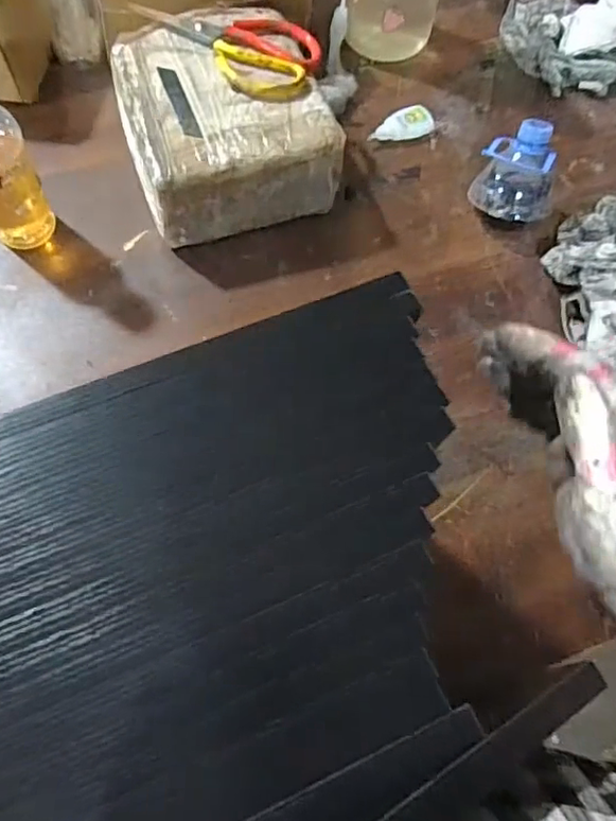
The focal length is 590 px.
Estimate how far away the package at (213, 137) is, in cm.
65.3
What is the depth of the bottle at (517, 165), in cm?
64.0
